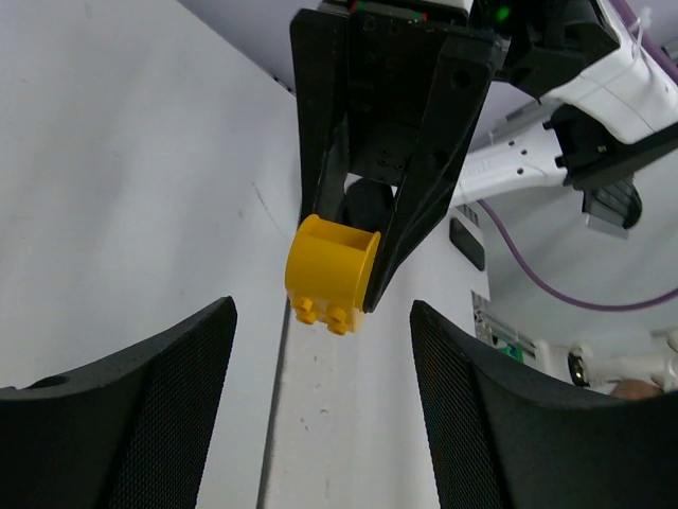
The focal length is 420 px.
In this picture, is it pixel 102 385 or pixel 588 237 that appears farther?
pixel 588 237

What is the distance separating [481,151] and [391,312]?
317 millimetres

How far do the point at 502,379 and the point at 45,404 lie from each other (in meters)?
0.076

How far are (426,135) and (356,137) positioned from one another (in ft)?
0.181

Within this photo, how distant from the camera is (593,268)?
55.72 inches

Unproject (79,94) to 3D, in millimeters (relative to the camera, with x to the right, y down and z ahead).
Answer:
(-267, -168, 426)

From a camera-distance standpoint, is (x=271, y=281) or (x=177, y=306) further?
(x=271, y=281)

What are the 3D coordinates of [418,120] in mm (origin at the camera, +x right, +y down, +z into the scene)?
(37, -63, 190)

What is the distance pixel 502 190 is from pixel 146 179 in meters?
0.403

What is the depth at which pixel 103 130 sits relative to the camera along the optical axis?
0.432m

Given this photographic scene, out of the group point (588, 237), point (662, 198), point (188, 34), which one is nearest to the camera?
point (188, 34)

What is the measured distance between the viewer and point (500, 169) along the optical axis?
0.475 metres

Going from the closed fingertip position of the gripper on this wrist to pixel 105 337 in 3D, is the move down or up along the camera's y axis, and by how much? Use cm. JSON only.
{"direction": "down", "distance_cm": 5.5}

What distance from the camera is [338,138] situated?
194 mm

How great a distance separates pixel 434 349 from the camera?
11.3cm

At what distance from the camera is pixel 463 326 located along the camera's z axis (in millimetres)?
869

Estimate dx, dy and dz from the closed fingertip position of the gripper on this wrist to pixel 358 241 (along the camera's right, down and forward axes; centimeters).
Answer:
(1.5, -2.5, 3.0)

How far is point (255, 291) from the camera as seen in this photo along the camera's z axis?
0.511 m

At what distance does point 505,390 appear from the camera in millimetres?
72

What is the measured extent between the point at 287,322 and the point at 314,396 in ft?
0.321

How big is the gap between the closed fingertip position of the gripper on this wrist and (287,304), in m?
0.400

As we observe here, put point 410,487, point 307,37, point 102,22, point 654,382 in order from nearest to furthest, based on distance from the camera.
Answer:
point 307,37 < point 102,22 < point 410,487 < point 654,382

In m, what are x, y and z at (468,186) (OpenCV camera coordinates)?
(0.155, -0.084, 0.490)

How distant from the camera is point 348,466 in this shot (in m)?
0.535

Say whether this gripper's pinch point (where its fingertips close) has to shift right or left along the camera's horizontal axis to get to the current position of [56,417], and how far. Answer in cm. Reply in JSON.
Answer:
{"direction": "left", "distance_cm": 3.4}

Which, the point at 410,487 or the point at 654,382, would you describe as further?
the point at 654,382

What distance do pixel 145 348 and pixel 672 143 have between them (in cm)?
49.2
